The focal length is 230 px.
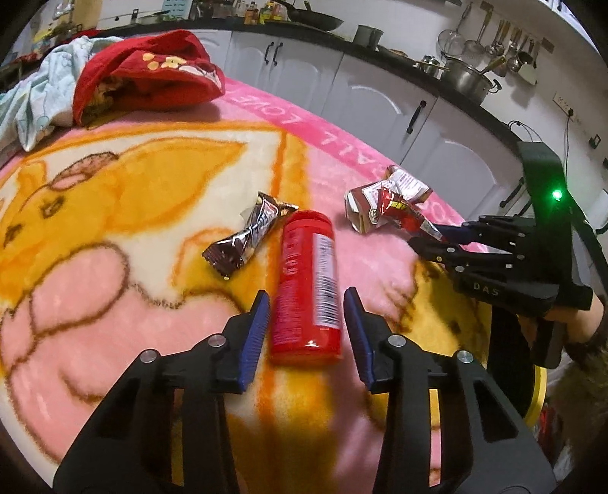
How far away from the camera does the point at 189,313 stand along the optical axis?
109 mm

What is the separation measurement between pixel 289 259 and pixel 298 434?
9.2 centimetres

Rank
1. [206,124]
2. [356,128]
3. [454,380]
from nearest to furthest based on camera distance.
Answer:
[454,380]
[206,124]
[356,128]

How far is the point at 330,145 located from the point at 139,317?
282 millimetres

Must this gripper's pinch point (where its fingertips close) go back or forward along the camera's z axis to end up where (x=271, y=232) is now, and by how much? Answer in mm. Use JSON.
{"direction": "forward", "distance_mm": 32}

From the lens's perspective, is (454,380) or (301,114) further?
(301,114)

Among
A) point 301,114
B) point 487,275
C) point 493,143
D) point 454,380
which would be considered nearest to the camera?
point 454,380

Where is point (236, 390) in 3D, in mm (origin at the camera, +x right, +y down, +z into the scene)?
(-22, 48, 62)

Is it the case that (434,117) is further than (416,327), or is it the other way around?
(434,117)

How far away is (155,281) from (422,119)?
795 mm

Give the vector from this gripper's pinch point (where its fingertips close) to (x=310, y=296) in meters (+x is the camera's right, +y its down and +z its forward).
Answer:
(0.003, -0.010, -0.028)

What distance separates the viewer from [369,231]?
0.630 feet

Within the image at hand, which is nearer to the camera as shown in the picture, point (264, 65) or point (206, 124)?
point (206, 124)

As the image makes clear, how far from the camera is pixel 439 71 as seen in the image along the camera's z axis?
27.94 inches

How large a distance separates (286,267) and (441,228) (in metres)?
0.168

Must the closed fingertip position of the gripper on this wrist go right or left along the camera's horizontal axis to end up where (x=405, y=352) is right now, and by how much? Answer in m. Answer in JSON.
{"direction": "right", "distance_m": 0.035}

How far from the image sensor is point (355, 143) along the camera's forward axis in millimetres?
325

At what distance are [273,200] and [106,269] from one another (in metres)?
0.126

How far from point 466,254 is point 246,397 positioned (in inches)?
6.82

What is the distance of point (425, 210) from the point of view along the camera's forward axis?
0.842 feet

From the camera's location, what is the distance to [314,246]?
0.408ft

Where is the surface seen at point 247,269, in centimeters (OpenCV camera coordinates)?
(-3.4, 1.7, 13.8)

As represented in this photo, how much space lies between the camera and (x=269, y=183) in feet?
0.650

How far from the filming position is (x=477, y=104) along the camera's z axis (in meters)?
0.449

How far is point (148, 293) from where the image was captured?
10.7cm

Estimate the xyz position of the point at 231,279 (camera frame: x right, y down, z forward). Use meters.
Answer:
(-0.042, 0.022, 0.130)

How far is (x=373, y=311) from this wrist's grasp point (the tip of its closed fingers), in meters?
0.049
